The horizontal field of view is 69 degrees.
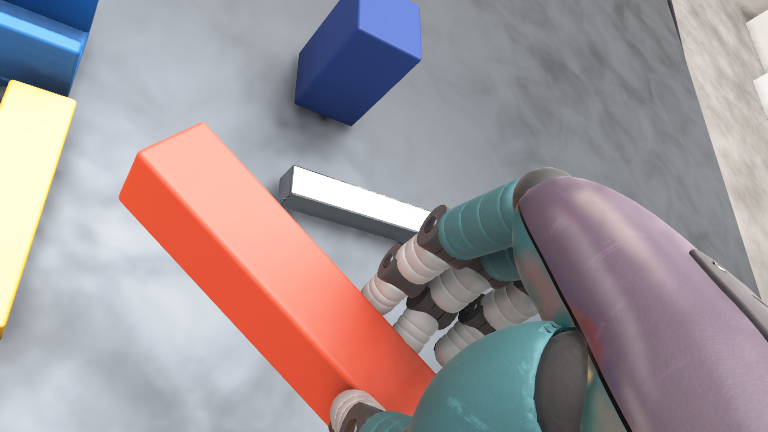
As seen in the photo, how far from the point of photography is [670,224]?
0.68 metres

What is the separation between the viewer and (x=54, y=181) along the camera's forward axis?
29.6cm

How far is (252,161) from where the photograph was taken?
37.1 cm

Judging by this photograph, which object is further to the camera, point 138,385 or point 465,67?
point 465,67

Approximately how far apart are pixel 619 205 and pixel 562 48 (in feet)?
2.08

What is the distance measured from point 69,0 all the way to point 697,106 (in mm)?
883

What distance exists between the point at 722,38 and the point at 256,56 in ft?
15.65

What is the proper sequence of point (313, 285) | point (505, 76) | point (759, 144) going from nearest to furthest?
1. point (313, 285)
2. point (505, 76)
3. point (759, 144)

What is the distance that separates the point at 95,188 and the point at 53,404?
0.11m

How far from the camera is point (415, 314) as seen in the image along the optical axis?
20.2 cm

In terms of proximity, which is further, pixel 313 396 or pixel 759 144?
pixel 759 144

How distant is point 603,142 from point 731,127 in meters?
3.52

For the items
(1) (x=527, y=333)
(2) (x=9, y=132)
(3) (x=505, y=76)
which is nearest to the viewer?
(1) (x=527, y=333)

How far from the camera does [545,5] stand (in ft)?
2.33

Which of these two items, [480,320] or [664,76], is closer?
[480,320]

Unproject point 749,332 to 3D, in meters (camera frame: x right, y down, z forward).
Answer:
(0.054, 0.017, 0.083)

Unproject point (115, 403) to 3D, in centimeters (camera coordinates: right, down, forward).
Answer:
(-13.0, 9.1, 27.3)

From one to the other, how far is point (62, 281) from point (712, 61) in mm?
4443

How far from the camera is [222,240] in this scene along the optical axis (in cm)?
18.0

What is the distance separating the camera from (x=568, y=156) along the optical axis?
60.3 cm

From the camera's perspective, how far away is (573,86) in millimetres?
671

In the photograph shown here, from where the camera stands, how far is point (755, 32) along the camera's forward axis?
4671 millimetres

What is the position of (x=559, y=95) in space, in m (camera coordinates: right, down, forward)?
(0.201, -0.138, 0.643)
